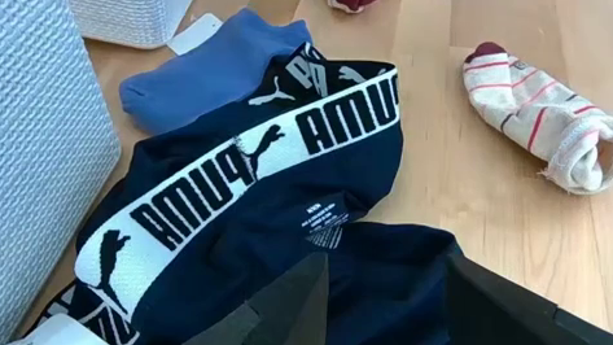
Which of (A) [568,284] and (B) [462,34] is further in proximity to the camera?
(B) [462,34]

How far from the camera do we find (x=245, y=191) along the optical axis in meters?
0.223

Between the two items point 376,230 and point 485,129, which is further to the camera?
point 485,129

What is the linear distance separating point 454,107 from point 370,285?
190 millimetres

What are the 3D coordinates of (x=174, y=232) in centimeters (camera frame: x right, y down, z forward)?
(-5.7, 2.6, 18.4)

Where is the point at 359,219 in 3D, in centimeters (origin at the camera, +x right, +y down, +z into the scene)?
(3.3, 2.9, 25.4)

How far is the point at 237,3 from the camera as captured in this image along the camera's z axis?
40.3 centimetres

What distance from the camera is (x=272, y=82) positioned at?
31.9 cm

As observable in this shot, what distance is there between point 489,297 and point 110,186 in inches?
10.43

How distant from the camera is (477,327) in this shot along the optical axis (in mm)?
77

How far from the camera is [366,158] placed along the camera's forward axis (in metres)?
0.240

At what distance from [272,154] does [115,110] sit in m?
0.159

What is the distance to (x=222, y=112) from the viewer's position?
0.263 metres

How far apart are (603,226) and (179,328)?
0.805 feet

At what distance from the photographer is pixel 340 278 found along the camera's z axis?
16.7cm

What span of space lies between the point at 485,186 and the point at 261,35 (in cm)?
20.5

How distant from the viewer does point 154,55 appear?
0.364m

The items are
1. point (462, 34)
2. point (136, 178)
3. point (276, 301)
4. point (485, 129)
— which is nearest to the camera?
point (276, 301)

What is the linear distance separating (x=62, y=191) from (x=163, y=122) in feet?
0.275

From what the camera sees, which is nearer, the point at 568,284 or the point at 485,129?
the point at 568,284

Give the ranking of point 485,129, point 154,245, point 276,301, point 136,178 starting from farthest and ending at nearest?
1. point 485,129
2. point 136,178
3. point 154,245
4. point 276,301

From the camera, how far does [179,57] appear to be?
349 mm

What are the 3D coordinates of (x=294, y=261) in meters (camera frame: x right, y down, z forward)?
(-0.005, 0.037, 0.175)
